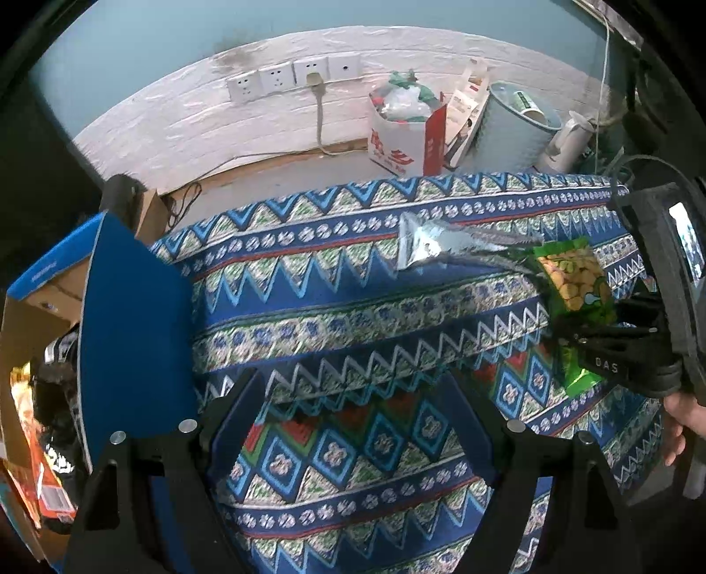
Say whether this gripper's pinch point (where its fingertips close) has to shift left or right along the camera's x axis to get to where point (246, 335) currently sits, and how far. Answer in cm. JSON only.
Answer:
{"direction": "left", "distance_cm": 7.2}

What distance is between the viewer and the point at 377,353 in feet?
0.612

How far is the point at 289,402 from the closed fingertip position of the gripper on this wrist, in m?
0.062

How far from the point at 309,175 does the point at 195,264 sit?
61.6 centimetres

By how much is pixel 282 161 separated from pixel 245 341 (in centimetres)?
73.1

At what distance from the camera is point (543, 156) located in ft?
2.499

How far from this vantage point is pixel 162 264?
0.515ft

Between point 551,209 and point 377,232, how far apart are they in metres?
0.201

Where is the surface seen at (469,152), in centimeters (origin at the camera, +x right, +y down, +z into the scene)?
(38.0, -46.7, 72.2)

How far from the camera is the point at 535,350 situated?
0.192 metres

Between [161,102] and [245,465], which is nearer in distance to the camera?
[245,465]

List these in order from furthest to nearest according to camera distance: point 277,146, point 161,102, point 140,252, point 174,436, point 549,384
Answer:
point 277,146
point 161,102
point 549,384
point 140,252
point 174,436

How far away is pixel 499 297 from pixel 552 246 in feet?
0.214

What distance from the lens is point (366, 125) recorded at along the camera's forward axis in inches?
27.05

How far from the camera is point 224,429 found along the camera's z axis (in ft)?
0.237

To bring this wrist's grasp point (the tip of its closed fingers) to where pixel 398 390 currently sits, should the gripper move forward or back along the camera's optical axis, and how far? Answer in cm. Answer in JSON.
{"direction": "forward", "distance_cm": 4.8}

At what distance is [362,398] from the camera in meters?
0.174

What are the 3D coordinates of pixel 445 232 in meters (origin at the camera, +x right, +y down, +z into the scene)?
(0.071, -0.049, 0.194)

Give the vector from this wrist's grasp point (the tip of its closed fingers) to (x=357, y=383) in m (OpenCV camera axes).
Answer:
(0.005, 0.023, 0.046)

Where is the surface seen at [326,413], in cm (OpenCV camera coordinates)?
(-1.6, 7.6, 16.6)

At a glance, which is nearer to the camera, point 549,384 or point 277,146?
point 549,384

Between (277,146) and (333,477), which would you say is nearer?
(333,477)

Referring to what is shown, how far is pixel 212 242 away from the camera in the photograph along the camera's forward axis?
20.3 centimetres

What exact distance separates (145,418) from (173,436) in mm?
76

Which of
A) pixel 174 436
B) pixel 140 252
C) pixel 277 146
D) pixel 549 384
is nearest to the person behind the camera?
pixel 174 436

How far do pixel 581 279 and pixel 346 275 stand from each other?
0.620 feet

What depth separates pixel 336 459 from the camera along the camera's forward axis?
0.155 m
